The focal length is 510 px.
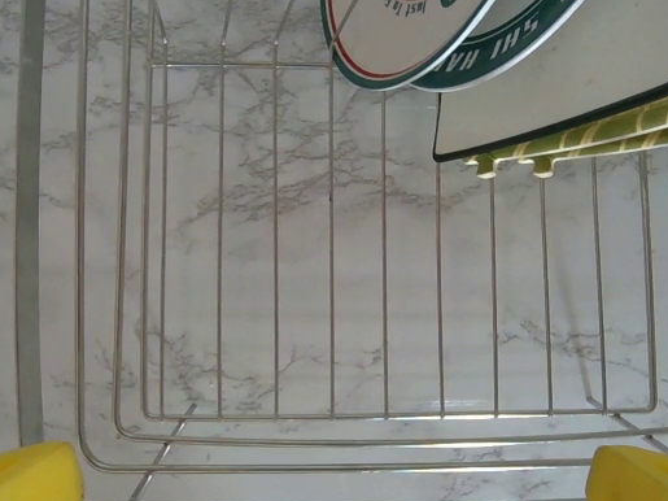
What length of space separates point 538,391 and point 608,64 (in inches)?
7.30

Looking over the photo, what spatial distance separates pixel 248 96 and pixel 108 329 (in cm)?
16.1

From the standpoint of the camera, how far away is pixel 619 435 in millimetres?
299

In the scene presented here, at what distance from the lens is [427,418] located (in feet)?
0.971

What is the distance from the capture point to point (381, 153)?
1.022 feet

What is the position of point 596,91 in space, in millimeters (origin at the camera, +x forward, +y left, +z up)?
(207, -105, 64)

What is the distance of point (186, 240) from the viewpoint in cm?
30.1

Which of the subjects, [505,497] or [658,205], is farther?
[658,205]

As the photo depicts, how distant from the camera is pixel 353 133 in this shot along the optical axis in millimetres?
312

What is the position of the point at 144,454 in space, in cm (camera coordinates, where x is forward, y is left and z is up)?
(28.8, 10.9, -11.8)

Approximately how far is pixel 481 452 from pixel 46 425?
254 mm

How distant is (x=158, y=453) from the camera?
288mm

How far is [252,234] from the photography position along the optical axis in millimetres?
303

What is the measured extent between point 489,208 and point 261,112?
0.150 metres

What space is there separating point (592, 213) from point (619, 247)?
27 millimetres

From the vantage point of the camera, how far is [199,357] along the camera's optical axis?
0.966 feet

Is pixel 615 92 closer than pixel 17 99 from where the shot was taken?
Yes

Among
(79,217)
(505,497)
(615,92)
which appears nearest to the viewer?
(615,92)

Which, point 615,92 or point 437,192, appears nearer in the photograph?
point 615,92

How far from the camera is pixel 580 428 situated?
0.299 metres

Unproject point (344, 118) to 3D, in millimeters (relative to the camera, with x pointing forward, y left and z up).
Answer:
(313, -6, 80)

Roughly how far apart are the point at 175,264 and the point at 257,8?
164 millimetres

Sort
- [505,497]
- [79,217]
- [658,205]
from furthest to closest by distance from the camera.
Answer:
[658,205]
[505,497]
[79,217]
